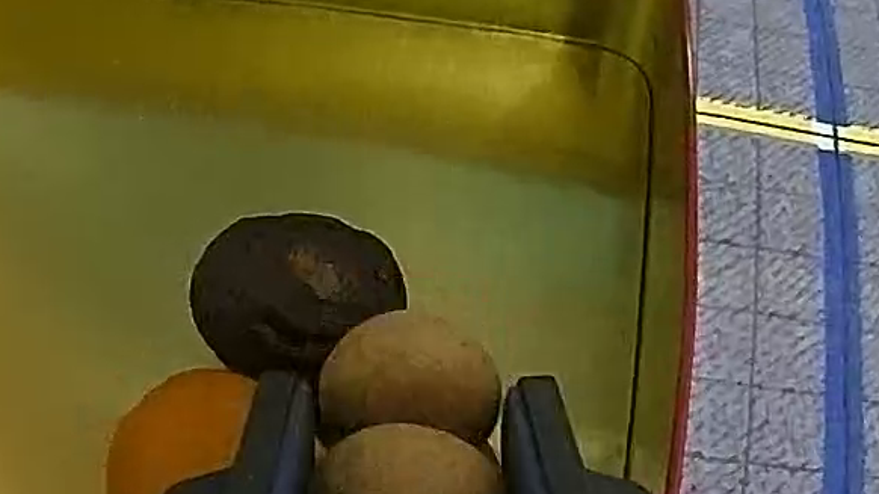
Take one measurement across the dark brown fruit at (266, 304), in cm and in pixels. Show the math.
Real span ≈ 3.5 cm
Opposite edges: (209, 348), (364, 230)
Span in pixels = √((364 - 209)² + (348 - 230)²) = 195 px
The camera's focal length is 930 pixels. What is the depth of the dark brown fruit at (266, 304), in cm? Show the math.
Distance = focal length × real span / span in pixels = 930 × 3.5 / 195 = 16.7 cm
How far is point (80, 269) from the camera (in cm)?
18.8
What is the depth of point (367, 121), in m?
0.21
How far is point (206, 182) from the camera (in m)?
0.20
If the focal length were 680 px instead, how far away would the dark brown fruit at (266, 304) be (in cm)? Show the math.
Distance = focal length × real span / span in pixels = 680 × 3.5 / 195 = 12.2 cm
